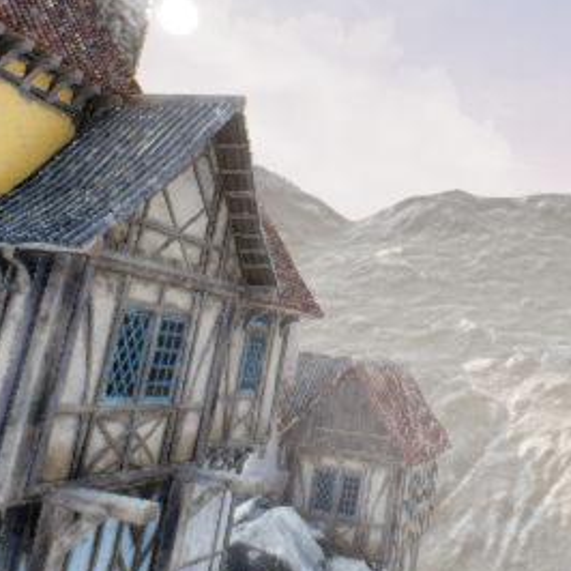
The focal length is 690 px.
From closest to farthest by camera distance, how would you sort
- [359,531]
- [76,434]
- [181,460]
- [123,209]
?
[123,209] → [76,434] → [181,460] → [359,531]

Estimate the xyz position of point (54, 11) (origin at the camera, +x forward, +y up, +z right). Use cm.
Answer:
(1180, 459, -372)

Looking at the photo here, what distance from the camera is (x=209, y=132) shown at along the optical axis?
11025 millimetres

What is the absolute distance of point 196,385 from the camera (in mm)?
12738

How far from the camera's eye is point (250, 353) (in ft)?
53.8

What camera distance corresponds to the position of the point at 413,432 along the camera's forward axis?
25886 mm

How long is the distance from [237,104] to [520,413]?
59.0 meters

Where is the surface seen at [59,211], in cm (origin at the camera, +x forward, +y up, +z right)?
(1036, 113, -299)

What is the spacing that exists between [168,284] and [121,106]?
135 inches

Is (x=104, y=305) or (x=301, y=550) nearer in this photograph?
(x=104, y=305)

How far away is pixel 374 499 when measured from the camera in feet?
79.3

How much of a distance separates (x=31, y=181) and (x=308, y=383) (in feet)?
58.1

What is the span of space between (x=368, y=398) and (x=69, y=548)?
50.9 feet

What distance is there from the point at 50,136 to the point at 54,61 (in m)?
1.29

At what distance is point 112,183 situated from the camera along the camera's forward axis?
10593 mm

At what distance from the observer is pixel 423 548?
4740 cm

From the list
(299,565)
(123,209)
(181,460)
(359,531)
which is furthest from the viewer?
(359,531)

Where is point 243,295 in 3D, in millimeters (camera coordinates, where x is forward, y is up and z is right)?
(13630, -75, -653)

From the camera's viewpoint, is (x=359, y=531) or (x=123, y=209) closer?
(x=123, y=209)

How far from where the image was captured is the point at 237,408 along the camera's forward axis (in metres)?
16.2

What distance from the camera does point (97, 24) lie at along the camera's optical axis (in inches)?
524

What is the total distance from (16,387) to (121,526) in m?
3.17
